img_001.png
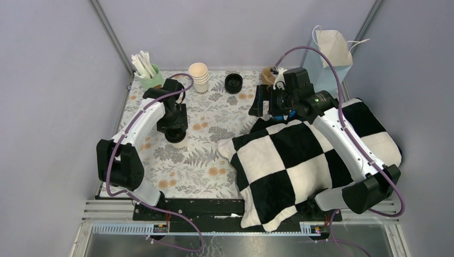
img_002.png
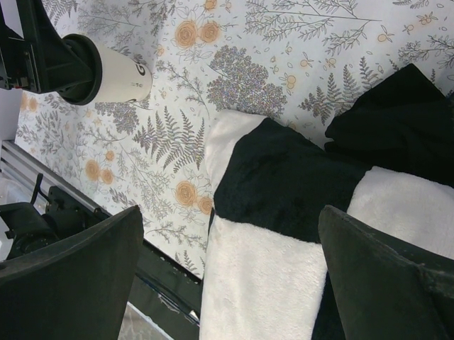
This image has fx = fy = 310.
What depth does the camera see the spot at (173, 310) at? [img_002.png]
The spot at (173, 310) sits about 50.8 cm away.
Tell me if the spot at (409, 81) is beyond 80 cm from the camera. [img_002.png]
nope
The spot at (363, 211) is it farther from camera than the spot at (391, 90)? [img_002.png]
nope
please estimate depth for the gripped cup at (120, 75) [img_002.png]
42.8 cm from the camera.
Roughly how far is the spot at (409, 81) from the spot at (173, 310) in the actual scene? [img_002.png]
Just about 47.1 cm.
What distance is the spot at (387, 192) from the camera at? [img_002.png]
I'd estimate 23.5 cm.
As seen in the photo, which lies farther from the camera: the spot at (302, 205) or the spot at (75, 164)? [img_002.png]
The spot at (75, 164) is more distant.
